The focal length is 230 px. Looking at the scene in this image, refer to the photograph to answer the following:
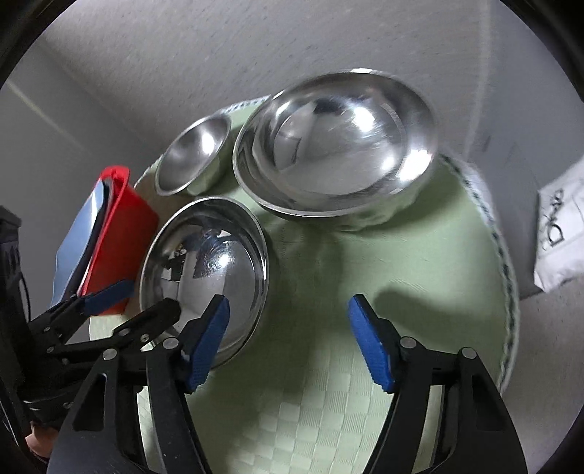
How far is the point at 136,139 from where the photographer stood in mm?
1039

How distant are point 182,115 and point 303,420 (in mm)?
1306

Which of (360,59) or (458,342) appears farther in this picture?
(360,59)

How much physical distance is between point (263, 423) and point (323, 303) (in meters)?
0.117

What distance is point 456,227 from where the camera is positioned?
13.5cm

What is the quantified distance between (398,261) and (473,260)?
6.1 centimetres

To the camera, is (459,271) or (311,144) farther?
(311,144)

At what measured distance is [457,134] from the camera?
0.929 meters

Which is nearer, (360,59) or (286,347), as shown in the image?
(286,347)

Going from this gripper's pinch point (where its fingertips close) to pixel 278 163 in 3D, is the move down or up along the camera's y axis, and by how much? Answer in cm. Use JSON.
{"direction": "up", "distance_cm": 9.6}

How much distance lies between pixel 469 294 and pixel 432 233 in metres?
0.054

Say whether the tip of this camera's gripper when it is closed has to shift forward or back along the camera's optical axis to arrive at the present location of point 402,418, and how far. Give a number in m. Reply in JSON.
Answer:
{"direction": "back", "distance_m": 0.090}

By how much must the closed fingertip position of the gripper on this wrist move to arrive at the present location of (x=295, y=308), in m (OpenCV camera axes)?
(0.006, 0.015, 0.038)

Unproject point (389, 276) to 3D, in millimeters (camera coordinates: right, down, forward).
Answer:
(74, 26, 149)

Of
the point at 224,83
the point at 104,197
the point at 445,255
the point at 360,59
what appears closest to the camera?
the point at 445,255

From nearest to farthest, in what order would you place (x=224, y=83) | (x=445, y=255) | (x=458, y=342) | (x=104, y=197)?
1. (x=458, y=342)
2. (x=445, y=255)
3. (x=104, y=197)
4. (x=224, y=83)

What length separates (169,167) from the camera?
0.250 meters

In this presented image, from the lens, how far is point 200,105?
36.78 inches

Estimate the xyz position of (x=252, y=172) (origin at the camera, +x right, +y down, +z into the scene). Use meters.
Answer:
(-0.024, -0.049, 0.155)

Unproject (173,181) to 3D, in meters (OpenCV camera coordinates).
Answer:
(-0.140, -0.074, 0.249)

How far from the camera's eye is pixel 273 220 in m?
0.202

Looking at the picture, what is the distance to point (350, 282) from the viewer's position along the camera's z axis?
0.159 metres

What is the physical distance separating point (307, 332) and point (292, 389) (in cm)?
4.8

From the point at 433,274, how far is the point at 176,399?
0.164m

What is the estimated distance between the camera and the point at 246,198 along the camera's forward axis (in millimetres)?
221

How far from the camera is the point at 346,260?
0.545ft

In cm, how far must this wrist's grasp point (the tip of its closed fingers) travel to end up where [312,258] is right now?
5.7
